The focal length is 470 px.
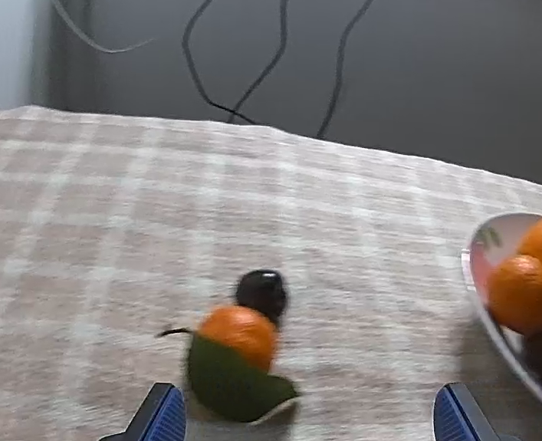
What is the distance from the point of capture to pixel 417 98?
63.9 cm

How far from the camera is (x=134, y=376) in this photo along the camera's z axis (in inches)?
7.11

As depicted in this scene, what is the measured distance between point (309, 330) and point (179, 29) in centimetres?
46.6

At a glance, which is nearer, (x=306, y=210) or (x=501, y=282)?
(x=501, y=282)

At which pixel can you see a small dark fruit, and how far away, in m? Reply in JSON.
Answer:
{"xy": [262, 290], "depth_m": 0.211}

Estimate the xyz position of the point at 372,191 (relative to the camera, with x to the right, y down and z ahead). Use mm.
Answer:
(71, -21, 324)

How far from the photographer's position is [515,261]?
0.20m

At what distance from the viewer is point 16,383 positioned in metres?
0.17

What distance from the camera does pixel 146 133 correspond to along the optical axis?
1.086 feet

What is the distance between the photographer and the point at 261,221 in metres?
0.28

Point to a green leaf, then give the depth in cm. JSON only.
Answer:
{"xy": [231, 383], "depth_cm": 16.3}

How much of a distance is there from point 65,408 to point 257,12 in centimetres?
50.8

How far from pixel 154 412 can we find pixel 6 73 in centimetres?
45.3

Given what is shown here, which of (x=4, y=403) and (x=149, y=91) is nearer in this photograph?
(x=4, y=403)

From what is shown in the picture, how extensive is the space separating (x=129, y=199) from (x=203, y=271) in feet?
0.23

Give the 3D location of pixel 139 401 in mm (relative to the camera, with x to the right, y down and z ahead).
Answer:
(-53, 70, 172)

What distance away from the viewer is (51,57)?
53.7cm

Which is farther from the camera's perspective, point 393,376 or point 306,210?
point 306,210

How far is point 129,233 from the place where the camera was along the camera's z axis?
0.25 meters
